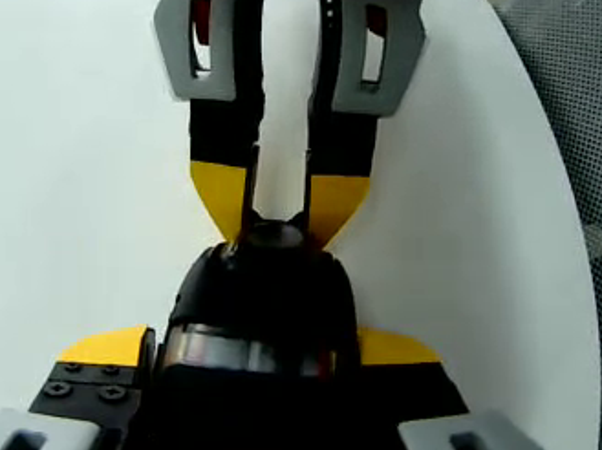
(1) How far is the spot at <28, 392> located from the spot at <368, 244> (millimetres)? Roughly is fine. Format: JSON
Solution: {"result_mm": 168}
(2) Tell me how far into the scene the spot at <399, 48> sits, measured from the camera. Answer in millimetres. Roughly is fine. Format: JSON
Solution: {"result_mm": 105}
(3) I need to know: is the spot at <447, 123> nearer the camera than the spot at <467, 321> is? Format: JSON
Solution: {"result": false}
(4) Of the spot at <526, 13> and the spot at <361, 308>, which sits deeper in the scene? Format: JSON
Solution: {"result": "spot at <526, 13>"}
